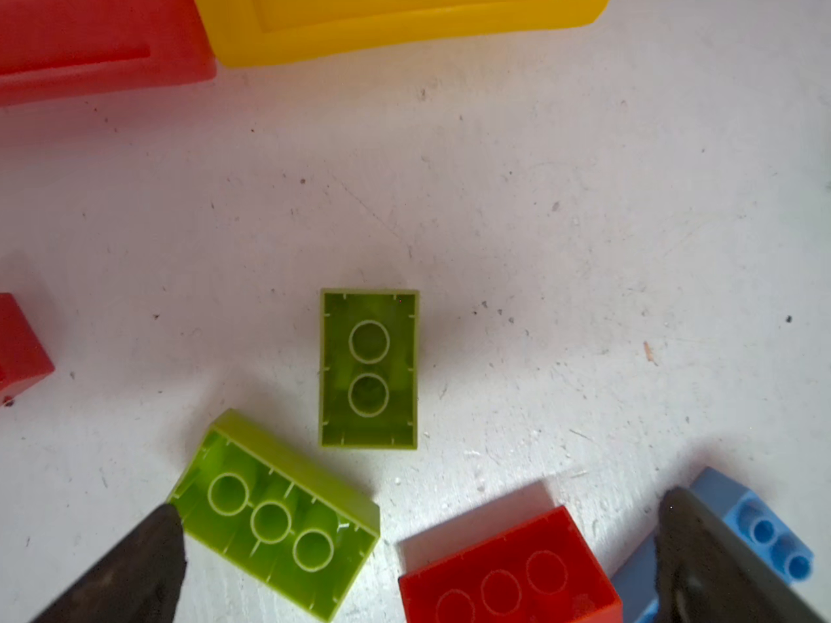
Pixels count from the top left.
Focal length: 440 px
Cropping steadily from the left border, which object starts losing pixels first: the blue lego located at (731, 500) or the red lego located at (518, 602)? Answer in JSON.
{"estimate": "the red lego"}
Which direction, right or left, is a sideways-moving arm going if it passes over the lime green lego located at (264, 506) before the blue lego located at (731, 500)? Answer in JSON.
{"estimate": "right"}
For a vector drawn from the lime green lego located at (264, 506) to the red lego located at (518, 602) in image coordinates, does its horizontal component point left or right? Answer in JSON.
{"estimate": "right"}
